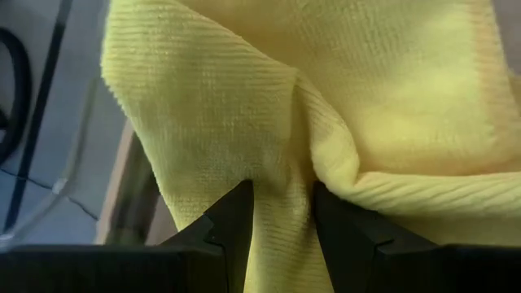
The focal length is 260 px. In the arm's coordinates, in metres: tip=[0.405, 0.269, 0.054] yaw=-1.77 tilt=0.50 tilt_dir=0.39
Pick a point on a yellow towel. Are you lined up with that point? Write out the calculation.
Yellow towel: at (282, 93)
Spot straight below the gripper: (287, 195)
Offset right in the picture ≈ 0.002 m
Offset up in the picture ≈ 0.038 m
Picture right, in the arm's axes = (cos(yaw), sin(yaw)) = (cos(-1.77), sin(-1.77)) = (-0.198, -0.980)
Picture up, in the arm's axes = (-sin(yaw), cos(yaw)) = (0.980, -0.198)
Move = offset right × picture right + offset up × picture up = 0.002 × (-0.198, -0.980) + 0.038 × (0.980, -0.198) = (0.037, -0.009) m
Goal = tip + move = (0.405, 0.269) + (0.037, -0.009) = (0.442, 0.260) m
Length of the move = √(0.037² + (-0.009)²) = 0.038 m
Lined up (within 0.02 m)? 0.038 ≥ 0.02, so no
